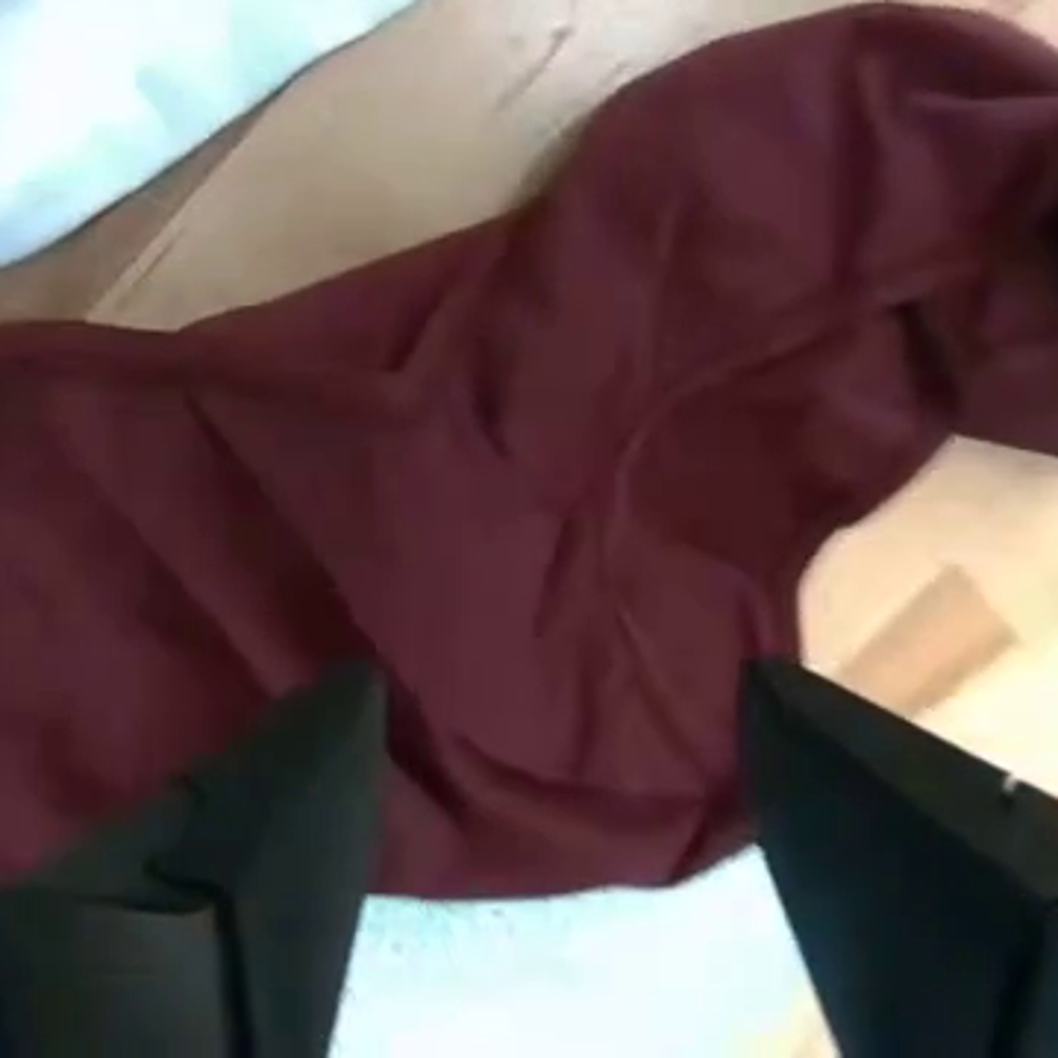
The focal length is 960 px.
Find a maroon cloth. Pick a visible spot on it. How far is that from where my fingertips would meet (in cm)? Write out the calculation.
Where the fingertips would meet: pixel (557, 704), depth ~ 11.0 cm
Maroon cloth: pixel (492, 504), depth ~ 16.3 cm
Ahead = object depth - fingertip depth = 16.3 - 11.0 = 5.3 cm
Right of the fingertips ~ -0.6 cm
Down from the fingertips ~ -2.5 cm
Distance = sqrt(ahead**2 + right**2 + down**2) = sqrt(5.3**2 + (-0.6)**2 + (-2.5)**2) = 5.9 cm
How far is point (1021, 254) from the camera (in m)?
0.194
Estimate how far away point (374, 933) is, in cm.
21.1
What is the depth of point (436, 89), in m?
0.189
